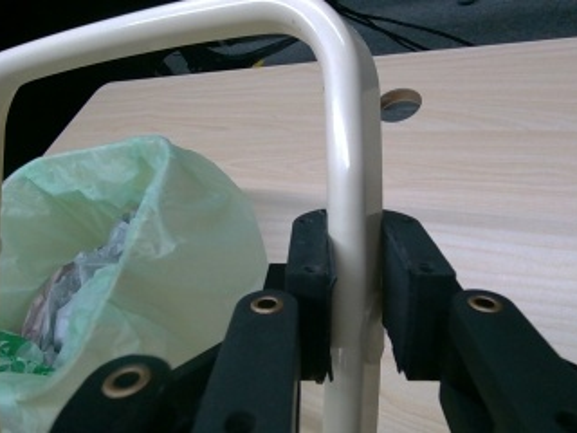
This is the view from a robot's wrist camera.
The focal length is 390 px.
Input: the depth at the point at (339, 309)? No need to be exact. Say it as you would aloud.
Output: Eighty-nine millimetres
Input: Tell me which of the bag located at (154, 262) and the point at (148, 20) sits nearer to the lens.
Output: The point at (148, 20)
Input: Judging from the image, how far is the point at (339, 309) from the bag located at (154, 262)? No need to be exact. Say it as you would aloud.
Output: One hundred sixty millimetres
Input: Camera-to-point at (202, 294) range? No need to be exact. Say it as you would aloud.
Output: Two hundred forty-eight millimetres
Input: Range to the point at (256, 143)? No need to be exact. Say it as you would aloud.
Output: Four hundred forty-nine millimetres
